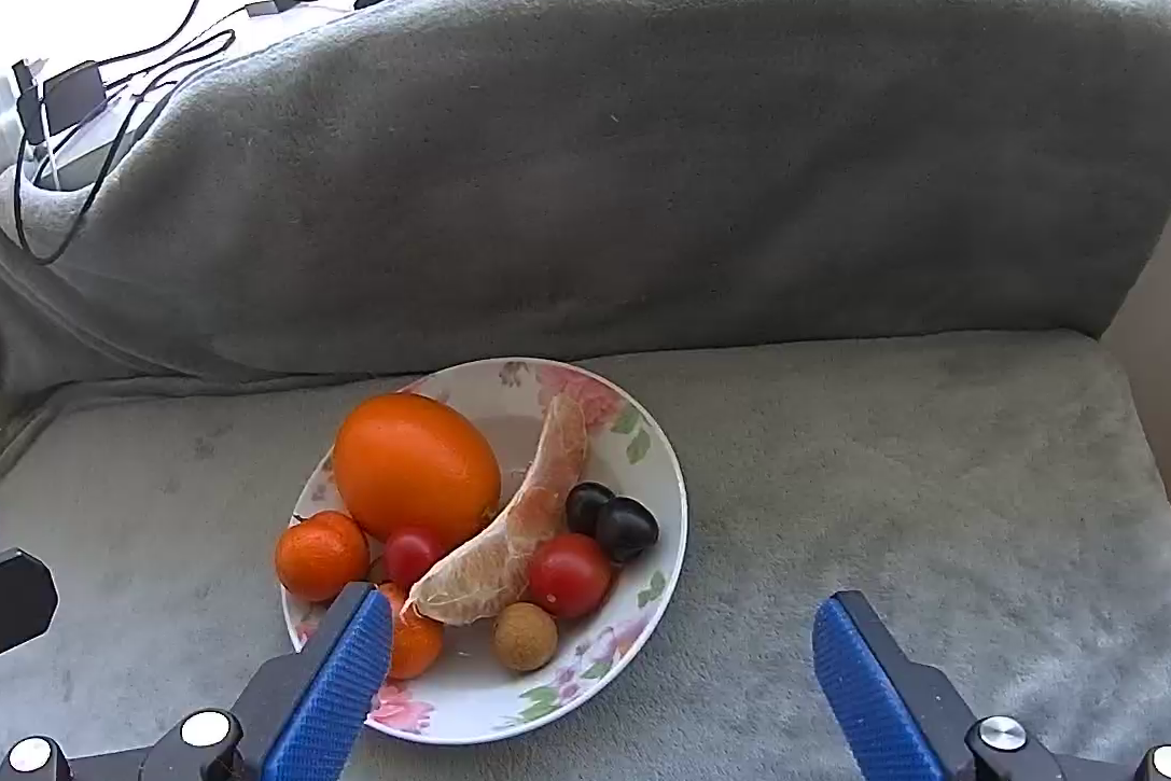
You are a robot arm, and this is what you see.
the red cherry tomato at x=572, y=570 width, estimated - 0.032 m
